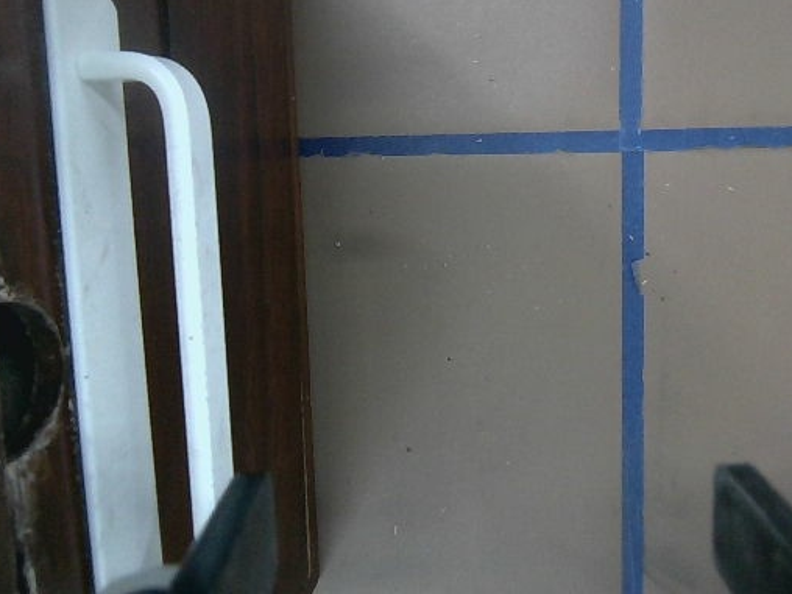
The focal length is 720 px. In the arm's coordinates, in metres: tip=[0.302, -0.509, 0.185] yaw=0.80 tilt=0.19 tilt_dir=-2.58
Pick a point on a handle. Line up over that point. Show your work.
Handle: at (91, 70)
Where the gripper would land: (535, 320)
Error right in the picture: about -0.105 m
Error up in the picture: about 0.098 m
Picture right, in the arm's axes = (cos(yaw), sin(yaw)) = (cos(0.80), sin(0.80)) = (0.697, 0.717)
Picture up, in the arm's axes = (-sin(yaw), cos(yaw)) = (-0.717, 0.697)
Move = error right * picture right + error up * picture up = -0.105 * (0.697, 0.717) + 0.098 * (-0.717, 0.697) = (-0.143, -0.007) m
Goal = tip + move = (0.302, -0.509) + (-0.143, -0.007) = (0.159, -0.516) m
Length of the move = sqrt((-0.143)^2 + (-0.007)^2) = 0.143 m
Lined up already (within 0.02 m)? 0.143 >= 0.02, so no
